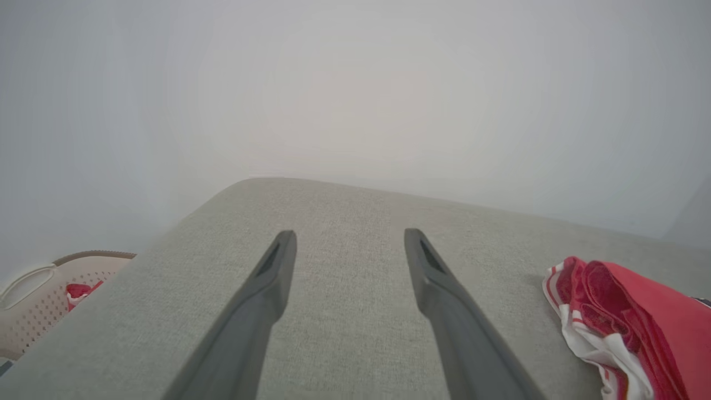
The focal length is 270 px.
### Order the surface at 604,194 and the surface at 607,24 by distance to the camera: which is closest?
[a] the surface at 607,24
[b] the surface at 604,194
a

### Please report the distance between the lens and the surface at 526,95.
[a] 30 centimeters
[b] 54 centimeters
b

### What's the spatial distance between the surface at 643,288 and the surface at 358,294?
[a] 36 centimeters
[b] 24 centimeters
b

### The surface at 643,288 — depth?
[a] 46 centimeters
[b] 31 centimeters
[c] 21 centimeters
c

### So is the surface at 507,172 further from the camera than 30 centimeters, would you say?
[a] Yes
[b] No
a

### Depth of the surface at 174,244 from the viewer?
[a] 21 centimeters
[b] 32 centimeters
b

